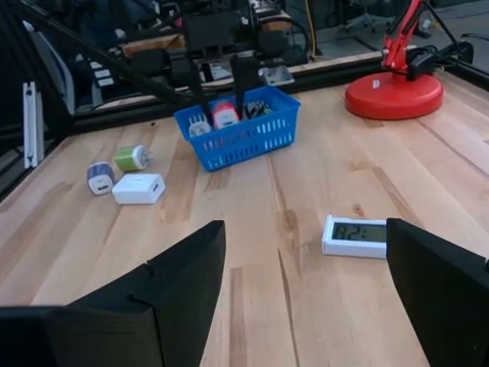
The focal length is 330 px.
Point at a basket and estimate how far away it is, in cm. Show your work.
Pixel: (232, 144)
Opposite edges: (189, 142), (298, 110)
Size in the image = √((298 - 189)² + (142 - 110)²) = 114 px
Physical size ≈ 14.0 cm
Depth = focal length · physical size / size in the image = 330 · 14.0 / 114 = 40.5 cm
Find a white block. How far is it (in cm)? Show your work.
Pixel: (139, 189)
Opposite edges: (113, 188), (164, 188)
Size in the image = 164 - 113 = 51 px
Physical size ≈ 5.7 cm
Depth = focal length · physical size / size in the image = 330 · 5.7 / 51 = 36.9 cm
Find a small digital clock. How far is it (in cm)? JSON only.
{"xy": [355, 238], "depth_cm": 27.7}
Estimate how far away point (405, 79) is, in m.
0.52
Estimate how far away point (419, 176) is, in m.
0.36
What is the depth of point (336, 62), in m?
0.69
